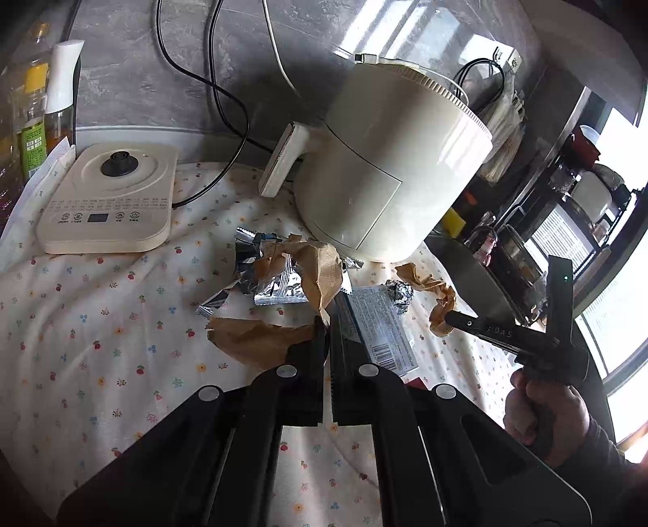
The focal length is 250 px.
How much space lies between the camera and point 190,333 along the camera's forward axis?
0.182 metres

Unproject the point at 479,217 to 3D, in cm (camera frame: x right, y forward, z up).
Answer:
(50.3, 68.2, 13.7)

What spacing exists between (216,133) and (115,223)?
24.7 centimetres

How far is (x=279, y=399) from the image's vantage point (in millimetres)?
65

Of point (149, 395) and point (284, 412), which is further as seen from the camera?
point (149, 395)

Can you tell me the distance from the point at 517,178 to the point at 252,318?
842 millimetres

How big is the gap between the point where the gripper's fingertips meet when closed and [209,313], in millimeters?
121

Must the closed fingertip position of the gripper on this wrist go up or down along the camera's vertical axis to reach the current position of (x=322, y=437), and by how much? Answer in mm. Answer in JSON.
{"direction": "down", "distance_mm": 111}

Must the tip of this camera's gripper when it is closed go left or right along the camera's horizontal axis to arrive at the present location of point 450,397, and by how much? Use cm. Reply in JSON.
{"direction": "right", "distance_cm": 3.9}

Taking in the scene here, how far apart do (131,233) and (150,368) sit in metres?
0.126

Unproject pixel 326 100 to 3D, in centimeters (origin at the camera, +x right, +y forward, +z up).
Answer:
(0.6, 38.7, 29.0)

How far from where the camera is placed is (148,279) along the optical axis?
188 millimetres

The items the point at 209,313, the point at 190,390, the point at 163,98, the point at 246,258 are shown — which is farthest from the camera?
the point at 163,98

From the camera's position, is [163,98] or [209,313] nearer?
[209,313]

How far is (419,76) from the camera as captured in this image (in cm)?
19.2

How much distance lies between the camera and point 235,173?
1.151 feet

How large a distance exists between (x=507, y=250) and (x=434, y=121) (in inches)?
23.12

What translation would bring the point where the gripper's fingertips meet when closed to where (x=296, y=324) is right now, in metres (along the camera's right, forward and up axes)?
(-0.026, 0.105, -0.028)

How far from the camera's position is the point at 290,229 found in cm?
31.8

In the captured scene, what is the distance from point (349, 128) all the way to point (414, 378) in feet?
0.982

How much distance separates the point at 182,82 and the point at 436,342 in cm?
53.4

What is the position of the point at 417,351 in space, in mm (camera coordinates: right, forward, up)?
(118, 282, -115)

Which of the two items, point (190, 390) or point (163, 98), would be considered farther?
point (163, 98)

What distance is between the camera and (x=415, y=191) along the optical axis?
0.899 feet

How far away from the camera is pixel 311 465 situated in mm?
144

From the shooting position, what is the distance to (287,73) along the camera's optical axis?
321mm

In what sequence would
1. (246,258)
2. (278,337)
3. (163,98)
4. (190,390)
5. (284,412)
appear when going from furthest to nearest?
(163,98)
(246,258)
(190,390)
(278,337)
(284,412)
